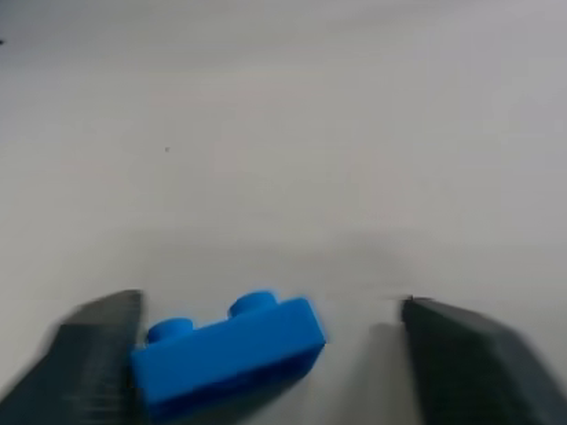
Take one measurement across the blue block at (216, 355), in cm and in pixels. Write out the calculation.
True span ~ 3.0 cm
Edge pixels: (137, 381), (318, 322)
Apparent span = sqrt((318 - 137)**2 + (381 - 322)**2) = 190 px
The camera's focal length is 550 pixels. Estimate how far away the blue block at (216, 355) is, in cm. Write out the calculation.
Depth = focal length * true span / apparent span = 550 * 3.0 / 190 = 8.7 cm
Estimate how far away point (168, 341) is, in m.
0.09
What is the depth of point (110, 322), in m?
0.09
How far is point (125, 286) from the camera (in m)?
0.11
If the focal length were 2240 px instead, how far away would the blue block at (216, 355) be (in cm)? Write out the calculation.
Depth = focal length * true span / apparent span = 2240 * 3.0 / 190 = 35.4 cm
